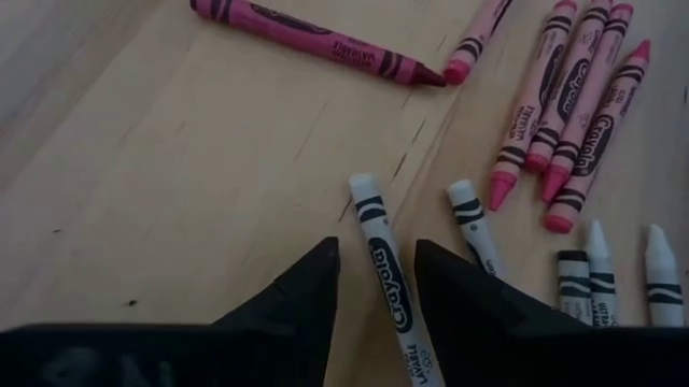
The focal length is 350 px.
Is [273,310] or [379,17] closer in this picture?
[273,310]

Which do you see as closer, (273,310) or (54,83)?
(273,310)

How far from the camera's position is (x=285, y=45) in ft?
0.40

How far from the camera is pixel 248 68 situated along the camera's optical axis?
0.385 ft

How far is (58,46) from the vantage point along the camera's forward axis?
111 millimetres

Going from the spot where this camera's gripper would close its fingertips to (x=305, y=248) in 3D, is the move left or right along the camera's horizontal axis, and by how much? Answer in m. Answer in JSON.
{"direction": "left", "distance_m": 0.023}

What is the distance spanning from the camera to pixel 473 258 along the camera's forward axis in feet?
0.37

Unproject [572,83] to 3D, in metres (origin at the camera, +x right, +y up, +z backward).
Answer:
(0.081, 0.041, -0.125)

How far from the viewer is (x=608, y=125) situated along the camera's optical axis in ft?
0.41

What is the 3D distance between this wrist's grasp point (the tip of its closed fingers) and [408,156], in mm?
36

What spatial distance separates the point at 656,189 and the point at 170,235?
0.560 ft

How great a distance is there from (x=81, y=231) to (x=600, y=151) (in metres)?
0.17

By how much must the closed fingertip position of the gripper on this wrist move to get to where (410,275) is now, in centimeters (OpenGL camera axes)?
(1.0, -0.6, 0.0)

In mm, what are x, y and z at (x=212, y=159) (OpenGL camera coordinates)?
(-42, 12, -110)

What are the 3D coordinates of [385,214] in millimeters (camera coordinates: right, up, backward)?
(13, -6, -112)

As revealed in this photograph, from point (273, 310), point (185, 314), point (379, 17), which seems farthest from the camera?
point (379, 17)

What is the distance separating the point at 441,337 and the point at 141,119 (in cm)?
10.9

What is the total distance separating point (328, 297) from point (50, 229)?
0.278 ft

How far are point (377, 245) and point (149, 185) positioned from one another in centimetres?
7.2

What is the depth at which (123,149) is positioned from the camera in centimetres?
10.7

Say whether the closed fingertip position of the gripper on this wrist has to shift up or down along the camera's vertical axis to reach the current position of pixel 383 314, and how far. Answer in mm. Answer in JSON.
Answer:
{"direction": "down", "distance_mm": 17}

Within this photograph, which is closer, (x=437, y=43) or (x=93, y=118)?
(x=93, y=118)

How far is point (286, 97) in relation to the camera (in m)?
0.12

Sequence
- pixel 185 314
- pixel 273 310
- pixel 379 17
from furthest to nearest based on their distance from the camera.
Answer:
pixel 379 17
pixel 185 314
pixel 273 310

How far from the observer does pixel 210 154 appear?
0.362 ft

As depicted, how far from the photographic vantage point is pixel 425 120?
0.12 metres

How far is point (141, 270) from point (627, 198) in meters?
0.17
